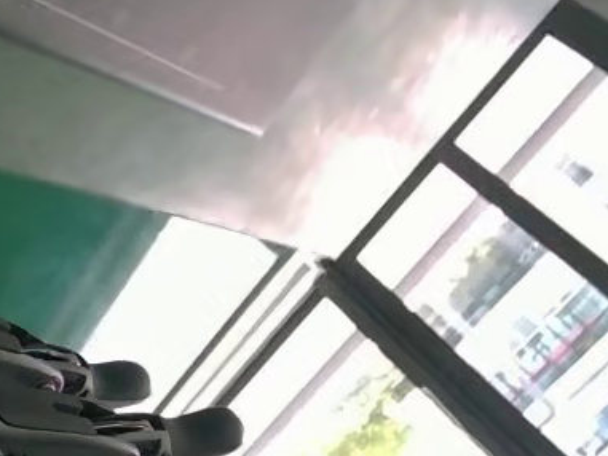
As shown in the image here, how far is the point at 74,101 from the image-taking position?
1.114 ft

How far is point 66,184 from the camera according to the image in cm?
38.0

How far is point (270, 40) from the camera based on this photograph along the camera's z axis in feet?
1.206

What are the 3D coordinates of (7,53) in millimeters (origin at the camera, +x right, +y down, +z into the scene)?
(-131, -77, 293)

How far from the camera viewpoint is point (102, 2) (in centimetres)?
27.4

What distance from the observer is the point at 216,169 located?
18.52 inches

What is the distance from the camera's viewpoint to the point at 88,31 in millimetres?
279

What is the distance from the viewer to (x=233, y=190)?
0.509 m

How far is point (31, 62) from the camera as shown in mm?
305

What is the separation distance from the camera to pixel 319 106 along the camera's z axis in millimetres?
503
